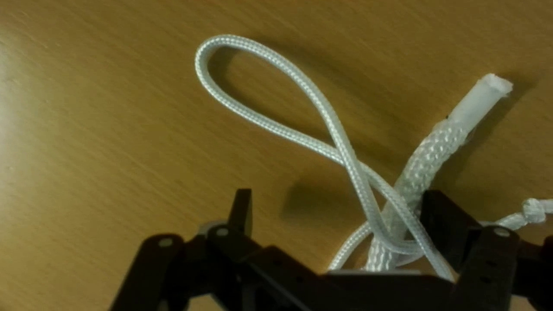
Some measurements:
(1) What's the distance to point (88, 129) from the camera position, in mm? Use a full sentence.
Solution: The z-distance from the camera to point (88, 129) is 174 mm.
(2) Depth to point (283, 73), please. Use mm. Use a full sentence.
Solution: The distance from the camera to point (283, 73) is 162 mm.
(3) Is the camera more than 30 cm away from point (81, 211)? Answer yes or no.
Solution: No
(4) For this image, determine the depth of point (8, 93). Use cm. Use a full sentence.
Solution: The camera is separated from point (8, 93) by 17.5 cm.
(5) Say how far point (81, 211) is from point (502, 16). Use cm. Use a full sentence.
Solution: Measured in 3D, the distance from point (81, 211) to point (502, 16) is 24.2 cm.
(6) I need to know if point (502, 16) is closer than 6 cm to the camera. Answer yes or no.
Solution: No
